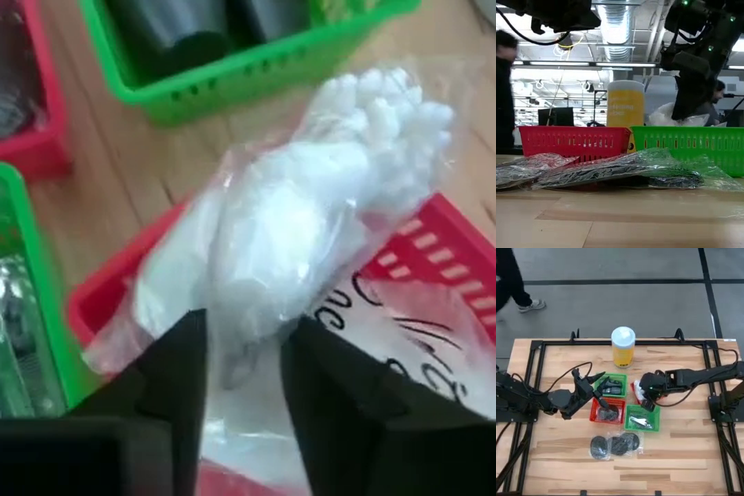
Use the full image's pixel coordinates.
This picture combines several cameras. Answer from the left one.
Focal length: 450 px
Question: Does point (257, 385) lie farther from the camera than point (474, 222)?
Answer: No.

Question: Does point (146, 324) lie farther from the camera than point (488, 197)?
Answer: No.

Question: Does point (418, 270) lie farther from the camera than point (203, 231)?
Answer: Yes.

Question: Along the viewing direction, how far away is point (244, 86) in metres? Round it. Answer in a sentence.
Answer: I'd say 0.18 m.

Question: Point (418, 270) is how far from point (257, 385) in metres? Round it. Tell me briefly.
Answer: Looks like 0.09 m.

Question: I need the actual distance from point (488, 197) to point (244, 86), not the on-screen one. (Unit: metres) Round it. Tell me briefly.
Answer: Straight line: 0.12 m.

